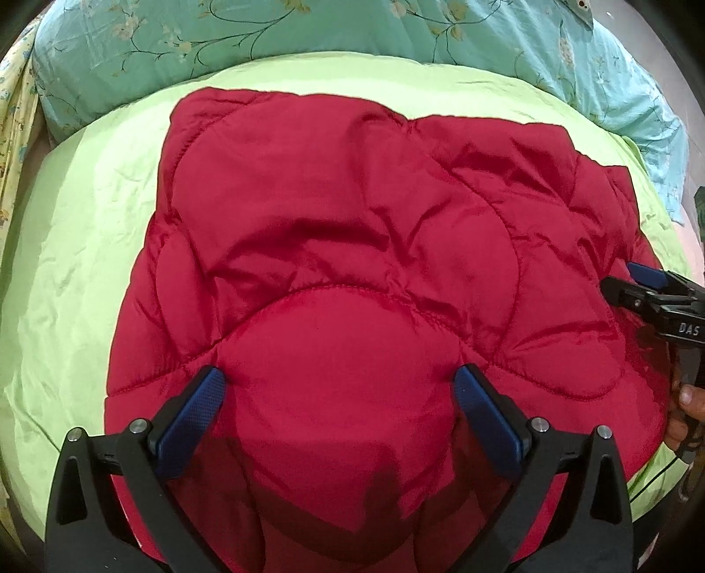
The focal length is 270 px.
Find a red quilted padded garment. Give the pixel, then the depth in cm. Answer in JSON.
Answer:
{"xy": [353, 229], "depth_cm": 10.7}

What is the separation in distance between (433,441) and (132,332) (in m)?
0.136

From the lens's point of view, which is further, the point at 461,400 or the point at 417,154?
the point at 417,154

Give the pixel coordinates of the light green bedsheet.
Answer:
(75,246)

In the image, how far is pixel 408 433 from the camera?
3.55 inches

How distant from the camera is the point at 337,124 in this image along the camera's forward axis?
0.114 m

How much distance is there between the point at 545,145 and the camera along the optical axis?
0.120m

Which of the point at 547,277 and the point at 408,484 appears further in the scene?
the point at 547,277

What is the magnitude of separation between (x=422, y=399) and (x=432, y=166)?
112 millimetres

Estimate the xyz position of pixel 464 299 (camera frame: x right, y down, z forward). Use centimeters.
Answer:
(5.1, 0.5, 10.4)

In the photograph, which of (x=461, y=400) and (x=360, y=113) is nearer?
(x=461, y=400)

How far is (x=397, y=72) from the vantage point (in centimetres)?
29.7

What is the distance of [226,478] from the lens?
0.080 metres

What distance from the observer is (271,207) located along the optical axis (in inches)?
4.06

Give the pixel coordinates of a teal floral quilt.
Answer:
(308, 35)

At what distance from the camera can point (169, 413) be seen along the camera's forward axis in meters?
0.067

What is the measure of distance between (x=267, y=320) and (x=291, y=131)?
86mm

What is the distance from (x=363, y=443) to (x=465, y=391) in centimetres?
4.2

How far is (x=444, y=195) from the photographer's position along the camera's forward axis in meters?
0.117

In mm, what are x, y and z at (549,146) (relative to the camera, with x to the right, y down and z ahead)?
(136, -92, 120)
